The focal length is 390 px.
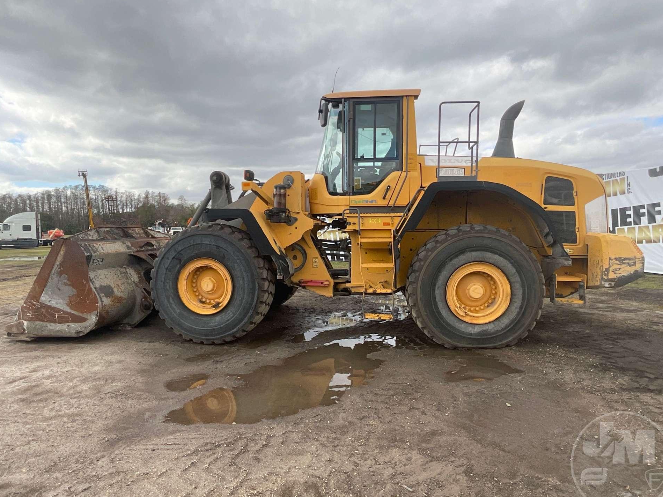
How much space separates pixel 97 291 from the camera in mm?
4493

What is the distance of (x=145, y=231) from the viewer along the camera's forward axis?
21.2 ft

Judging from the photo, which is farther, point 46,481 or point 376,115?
point 376,115

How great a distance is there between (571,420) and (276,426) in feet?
6.59

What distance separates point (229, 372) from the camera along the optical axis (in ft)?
12.0

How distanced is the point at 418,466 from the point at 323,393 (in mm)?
1125

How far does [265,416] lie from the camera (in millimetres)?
2743

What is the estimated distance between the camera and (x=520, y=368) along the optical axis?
11.8 feet

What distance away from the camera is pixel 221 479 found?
2.04m

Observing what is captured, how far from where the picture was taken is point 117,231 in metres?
5.65

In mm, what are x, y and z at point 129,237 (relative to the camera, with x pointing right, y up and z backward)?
(-3090, 173, -5840)

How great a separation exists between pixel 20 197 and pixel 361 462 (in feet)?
318

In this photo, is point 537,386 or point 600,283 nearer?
point 537,386

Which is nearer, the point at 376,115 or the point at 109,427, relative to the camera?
the point at 109,427

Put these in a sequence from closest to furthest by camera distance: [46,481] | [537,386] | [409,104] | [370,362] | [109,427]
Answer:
[46,481], [109,427], [537,386], [370,362], [409,104]

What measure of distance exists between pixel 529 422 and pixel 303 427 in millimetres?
1529

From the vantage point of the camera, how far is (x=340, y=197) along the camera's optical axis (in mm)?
4765

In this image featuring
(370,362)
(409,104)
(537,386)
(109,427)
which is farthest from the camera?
(409,104)

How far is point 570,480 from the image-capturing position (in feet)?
6.71

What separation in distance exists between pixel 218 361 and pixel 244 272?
3.25 feet

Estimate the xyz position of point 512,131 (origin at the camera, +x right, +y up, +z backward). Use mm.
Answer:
(2288, 1481, -4955)

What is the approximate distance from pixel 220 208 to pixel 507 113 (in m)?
3.78

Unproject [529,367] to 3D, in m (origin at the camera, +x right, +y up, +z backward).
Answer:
(1.85, -1.11, -3.63)
